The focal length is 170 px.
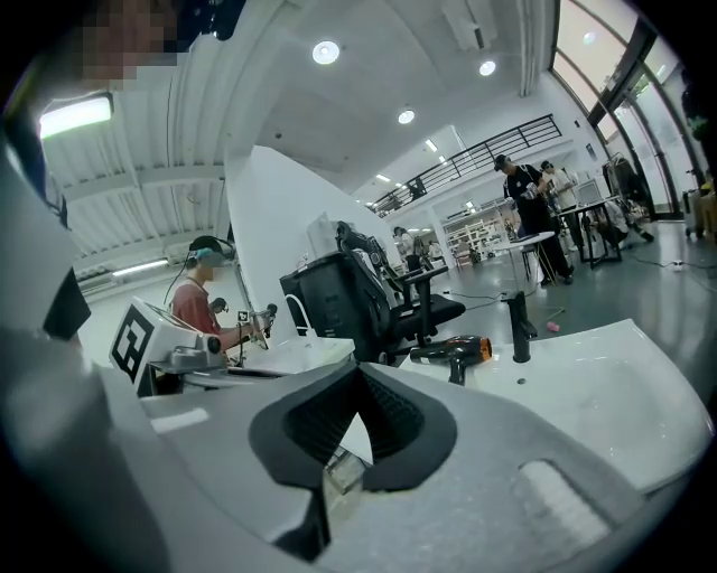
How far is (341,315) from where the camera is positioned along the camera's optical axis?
1.276 meters

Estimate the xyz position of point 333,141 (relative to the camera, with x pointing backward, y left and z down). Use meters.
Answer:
(-4.320, 0.761, -4.235)

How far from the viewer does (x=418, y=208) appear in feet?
17.536

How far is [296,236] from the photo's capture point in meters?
2.435

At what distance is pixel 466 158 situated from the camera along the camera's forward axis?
4.013 m

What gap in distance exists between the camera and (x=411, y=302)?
51.31 inches

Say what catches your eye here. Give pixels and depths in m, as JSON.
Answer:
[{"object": "hair dryer", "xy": [454, 350], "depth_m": 0.387}]

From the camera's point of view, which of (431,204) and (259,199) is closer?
(259,199)

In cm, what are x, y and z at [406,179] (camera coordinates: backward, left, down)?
(-558.3, -175.5, -368.5)

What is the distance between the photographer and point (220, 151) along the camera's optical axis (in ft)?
4.139

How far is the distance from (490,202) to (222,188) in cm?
622.4

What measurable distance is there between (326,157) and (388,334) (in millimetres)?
6047

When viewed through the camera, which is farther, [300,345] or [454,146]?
[454,146]

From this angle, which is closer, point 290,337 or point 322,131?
point 290,337

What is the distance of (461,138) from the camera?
3826mm

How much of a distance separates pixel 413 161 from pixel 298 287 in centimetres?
599.3

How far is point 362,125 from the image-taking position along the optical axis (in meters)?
3.929

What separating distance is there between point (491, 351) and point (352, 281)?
104.8 cm
